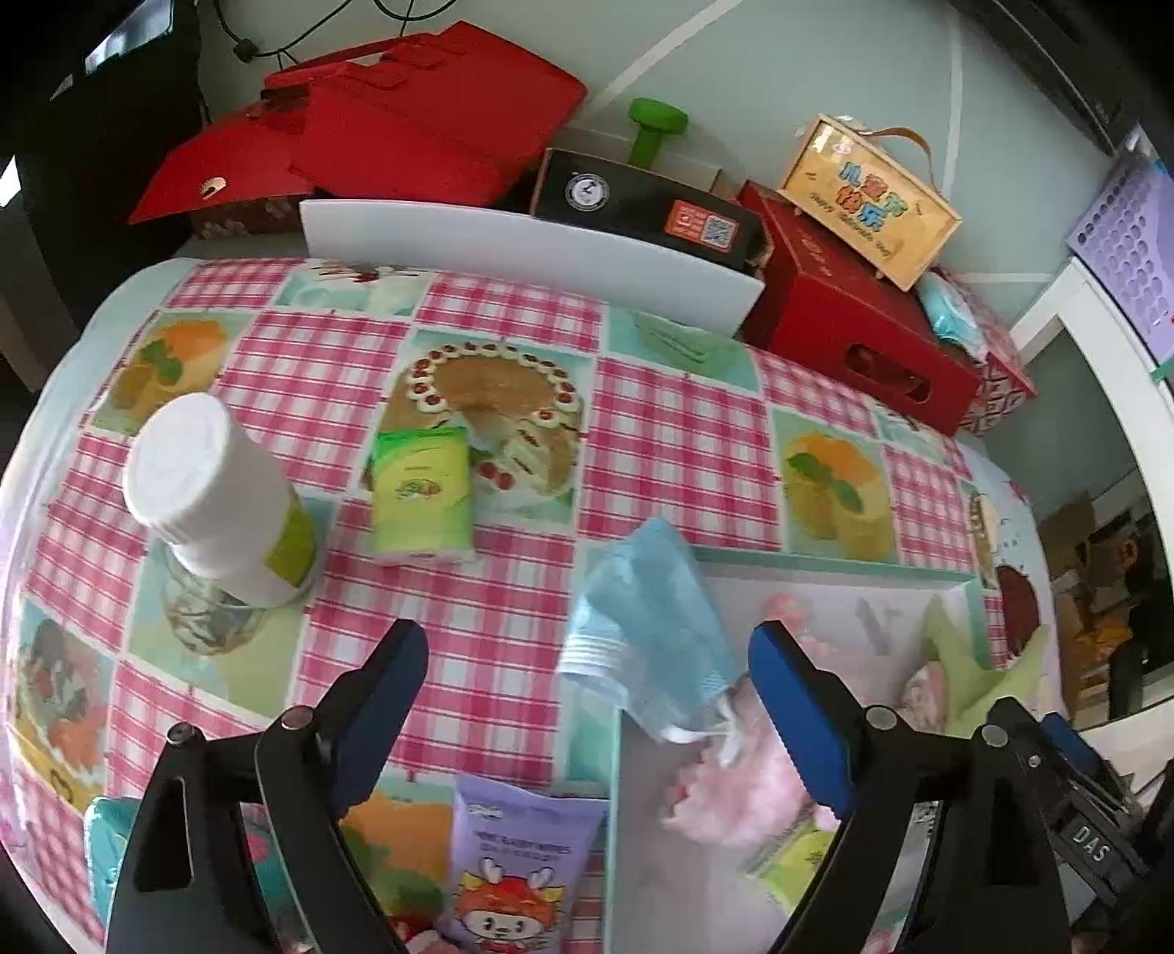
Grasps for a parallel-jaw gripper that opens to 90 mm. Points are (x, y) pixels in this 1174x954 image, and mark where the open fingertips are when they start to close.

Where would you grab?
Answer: [[357, 456], [501, 539]]

